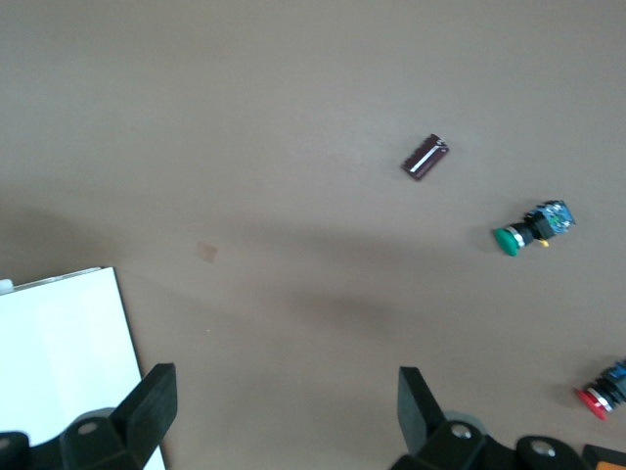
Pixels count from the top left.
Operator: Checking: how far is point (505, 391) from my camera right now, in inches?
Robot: ~19.5 inches
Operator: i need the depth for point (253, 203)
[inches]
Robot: ~20.3 inches
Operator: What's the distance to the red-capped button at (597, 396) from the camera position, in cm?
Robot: ~45.6 centimeters
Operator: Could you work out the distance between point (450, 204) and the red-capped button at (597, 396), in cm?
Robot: ~29.2 centimeters
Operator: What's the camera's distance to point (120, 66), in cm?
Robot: ~51.9 centimeters
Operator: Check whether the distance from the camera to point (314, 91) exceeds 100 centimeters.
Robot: No
